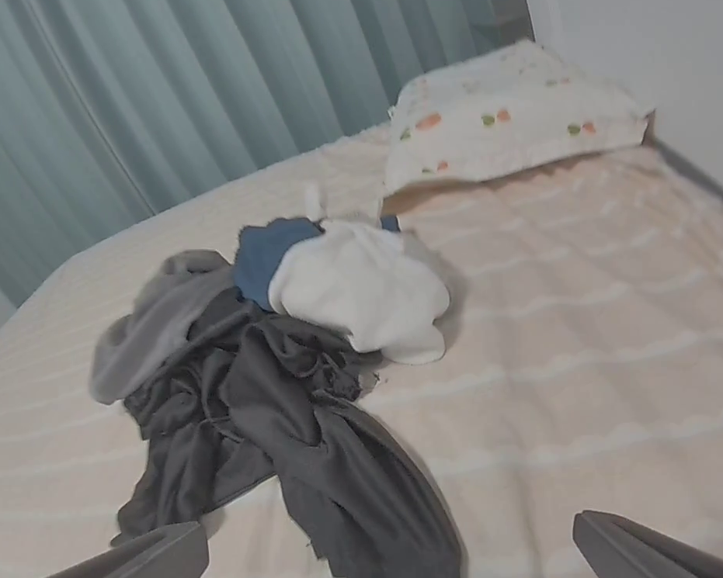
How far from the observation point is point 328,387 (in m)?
0.35

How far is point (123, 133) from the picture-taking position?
1590mm

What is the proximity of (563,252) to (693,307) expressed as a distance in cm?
15.3

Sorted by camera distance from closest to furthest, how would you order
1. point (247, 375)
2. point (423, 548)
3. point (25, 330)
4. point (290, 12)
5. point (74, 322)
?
point (423, 548) < point (247, 375) < point (74, 322) < point (25, 330) < point (290, 12)

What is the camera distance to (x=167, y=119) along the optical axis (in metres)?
1.55

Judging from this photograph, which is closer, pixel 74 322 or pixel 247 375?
pixel 247 375

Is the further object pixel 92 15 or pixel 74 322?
pixel 92 15

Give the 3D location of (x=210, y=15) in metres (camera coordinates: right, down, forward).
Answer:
(-0.554, -1.005, 1.287)

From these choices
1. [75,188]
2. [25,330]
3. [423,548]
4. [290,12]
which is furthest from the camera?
[75,188]

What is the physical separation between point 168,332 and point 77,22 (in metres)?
1.73

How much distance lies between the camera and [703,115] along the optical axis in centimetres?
34.2

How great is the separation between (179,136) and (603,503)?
1842mm

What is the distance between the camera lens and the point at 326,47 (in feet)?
4.40

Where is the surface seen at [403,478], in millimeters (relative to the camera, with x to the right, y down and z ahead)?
(29, 134, 267)

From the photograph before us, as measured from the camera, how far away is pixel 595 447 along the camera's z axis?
24.2 centimetres

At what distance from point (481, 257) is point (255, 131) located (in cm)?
137.0

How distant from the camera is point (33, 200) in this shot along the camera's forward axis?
1836 millimetres

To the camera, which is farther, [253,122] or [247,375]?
[253,122]

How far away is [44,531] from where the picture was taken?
1.211 feet

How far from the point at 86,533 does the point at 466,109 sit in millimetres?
782

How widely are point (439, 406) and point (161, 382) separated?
0.986ft

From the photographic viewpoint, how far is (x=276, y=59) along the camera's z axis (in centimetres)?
137.7

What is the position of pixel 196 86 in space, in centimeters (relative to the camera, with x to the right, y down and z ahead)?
(-64.9, -80.4, 145.6)
